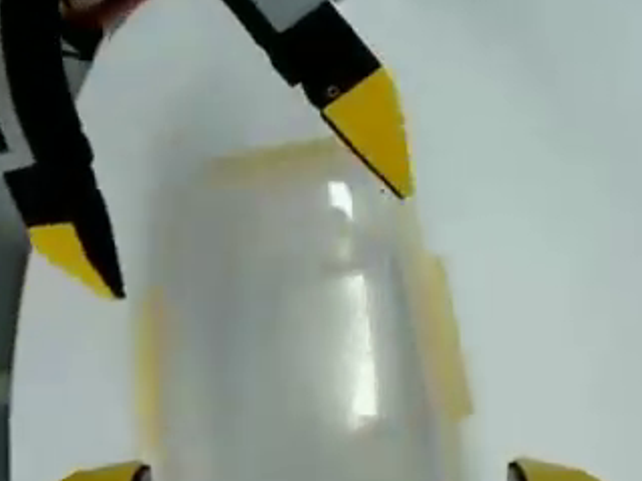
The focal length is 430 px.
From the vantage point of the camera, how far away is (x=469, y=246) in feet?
0.763

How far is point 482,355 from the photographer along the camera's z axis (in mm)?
204

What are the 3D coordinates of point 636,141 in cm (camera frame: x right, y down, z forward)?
(24.3, -8.0, 25.7)

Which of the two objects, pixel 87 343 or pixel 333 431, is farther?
pixel 87 343

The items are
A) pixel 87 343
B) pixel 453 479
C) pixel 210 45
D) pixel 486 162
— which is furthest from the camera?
pixel 210 45

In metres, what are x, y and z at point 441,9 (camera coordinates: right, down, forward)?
(0.109, -0.214, 0.340)

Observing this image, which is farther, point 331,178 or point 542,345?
point 331,178

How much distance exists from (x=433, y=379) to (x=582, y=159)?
0.185 meters

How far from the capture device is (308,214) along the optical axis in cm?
25.2

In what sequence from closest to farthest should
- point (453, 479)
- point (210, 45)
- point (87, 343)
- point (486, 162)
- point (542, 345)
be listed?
point (453, 479)
point (542, 345)
point (87, 343)
point (486, 162)
point (210, 45)

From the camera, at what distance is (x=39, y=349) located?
0.230 meters

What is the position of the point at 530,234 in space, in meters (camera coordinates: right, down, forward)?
(0.124, -0.005, 0.232)

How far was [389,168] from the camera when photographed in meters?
0.121

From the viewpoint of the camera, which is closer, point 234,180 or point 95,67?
point 234,180

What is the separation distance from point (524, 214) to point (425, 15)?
21.3 cm

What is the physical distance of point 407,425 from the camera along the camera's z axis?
193mm

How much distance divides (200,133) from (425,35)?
20.1 cm

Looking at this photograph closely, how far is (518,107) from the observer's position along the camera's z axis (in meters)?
0.278

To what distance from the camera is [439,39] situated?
1.043ft

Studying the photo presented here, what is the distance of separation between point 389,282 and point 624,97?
26.8cm

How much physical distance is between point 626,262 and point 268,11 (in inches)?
9.78

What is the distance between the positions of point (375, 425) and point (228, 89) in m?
0.258

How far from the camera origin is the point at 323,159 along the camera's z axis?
0.883 feet
